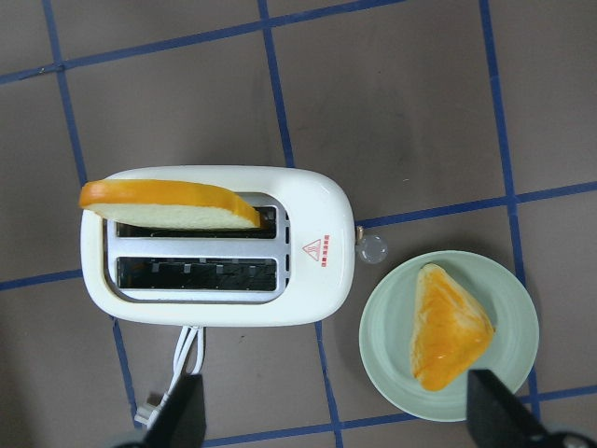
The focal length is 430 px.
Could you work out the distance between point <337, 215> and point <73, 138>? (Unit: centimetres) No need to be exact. 35 cm
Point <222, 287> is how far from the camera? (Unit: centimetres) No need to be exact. 36 cm
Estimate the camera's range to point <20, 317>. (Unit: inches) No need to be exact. 21 in
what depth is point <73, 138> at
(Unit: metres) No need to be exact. 0.51 m
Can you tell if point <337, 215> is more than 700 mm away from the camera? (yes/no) no
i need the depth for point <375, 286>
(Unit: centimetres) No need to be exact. 51 cm
